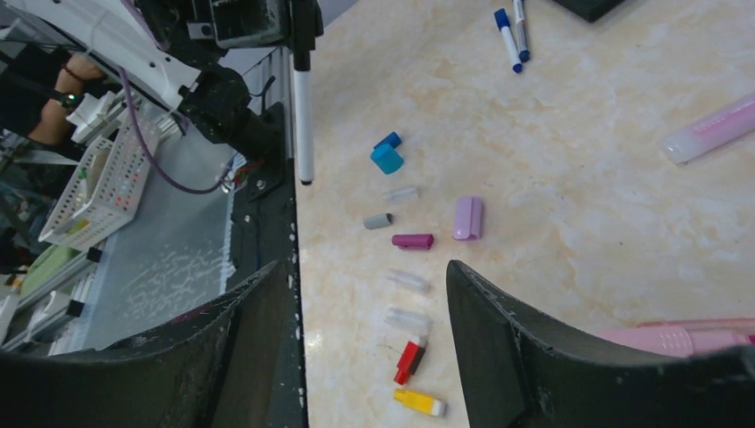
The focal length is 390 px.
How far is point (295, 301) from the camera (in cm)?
42.3
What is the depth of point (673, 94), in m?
0.301
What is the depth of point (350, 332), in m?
0.365
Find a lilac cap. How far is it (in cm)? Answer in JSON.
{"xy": [467, 223], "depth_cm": 33.2}
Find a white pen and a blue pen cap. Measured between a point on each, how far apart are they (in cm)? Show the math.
White pen: at (501, 20), depth ≈ 43.8 cm
Blue pen cap: at (386, 158), depth ≈ 42.0 cm
Offset across the image ≈ 20.9 cm
Depth offset = 43.8 − 42.0 = 1.8 cm
Distance = √(offset across the image² + depth offset²) = √(20.9² + 1.8²) = 21.0 cm
